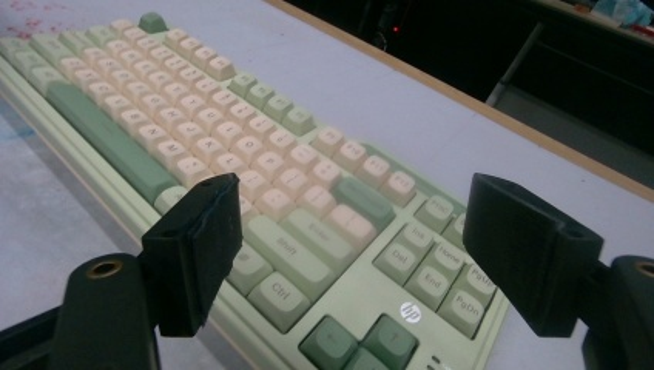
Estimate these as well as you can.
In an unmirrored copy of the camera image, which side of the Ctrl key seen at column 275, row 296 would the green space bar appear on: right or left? left
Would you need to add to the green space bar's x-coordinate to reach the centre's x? yes
